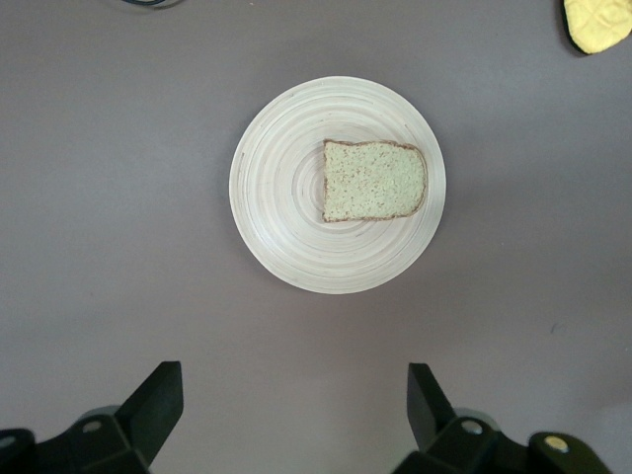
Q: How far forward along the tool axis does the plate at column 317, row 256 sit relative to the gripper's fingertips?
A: Around 411 mm
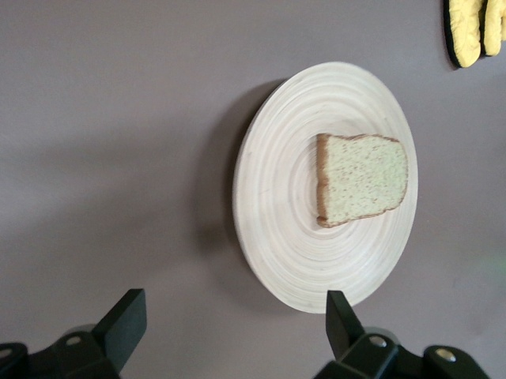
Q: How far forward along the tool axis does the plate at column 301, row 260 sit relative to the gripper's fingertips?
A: Around 208 mm
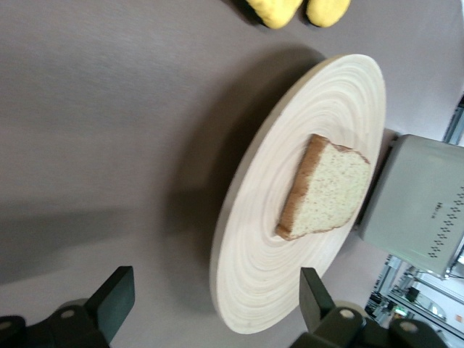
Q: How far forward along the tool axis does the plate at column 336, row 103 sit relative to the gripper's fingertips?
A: Around 130 mm
